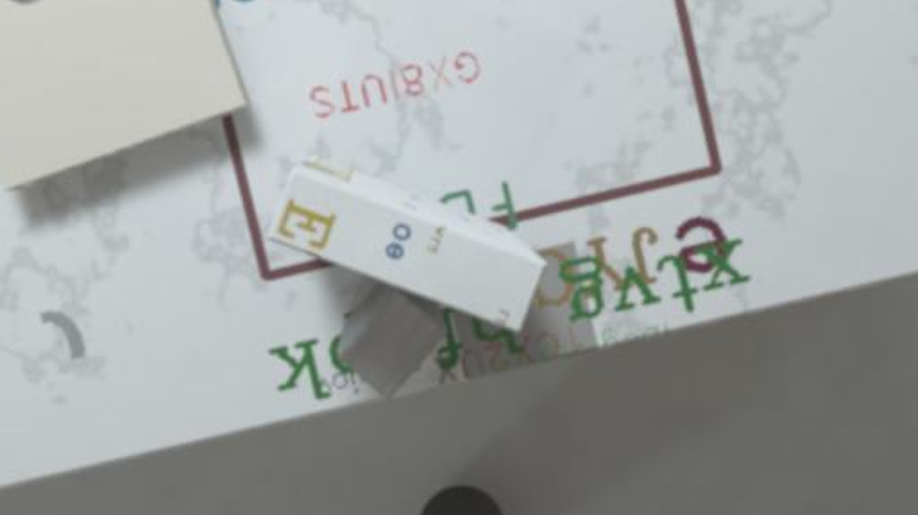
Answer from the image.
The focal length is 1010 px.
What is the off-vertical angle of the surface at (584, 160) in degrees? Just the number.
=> 90
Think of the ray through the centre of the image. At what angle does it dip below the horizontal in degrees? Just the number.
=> 81
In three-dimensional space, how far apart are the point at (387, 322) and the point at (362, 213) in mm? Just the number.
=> 51
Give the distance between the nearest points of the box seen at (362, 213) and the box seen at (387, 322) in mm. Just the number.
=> 6
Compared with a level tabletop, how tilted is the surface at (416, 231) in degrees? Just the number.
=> 0
